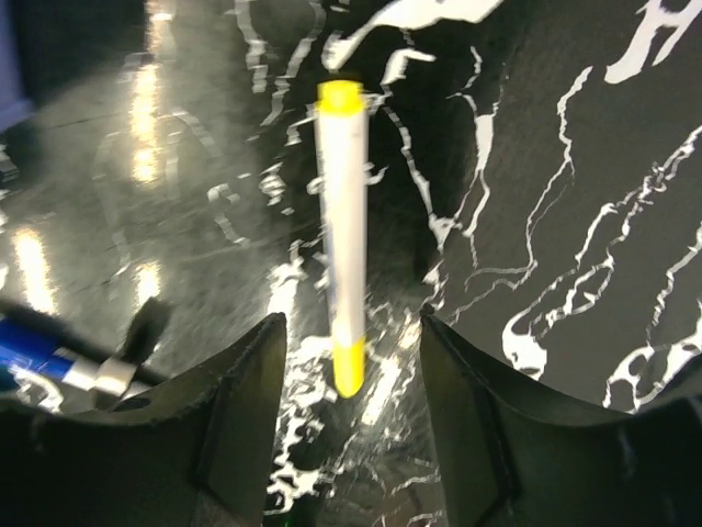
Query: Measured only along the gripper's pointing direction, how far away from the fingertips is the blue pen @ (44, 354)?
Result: Approx. 8 mm.
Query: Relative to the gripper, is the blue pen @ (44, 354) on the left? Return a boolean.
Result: true
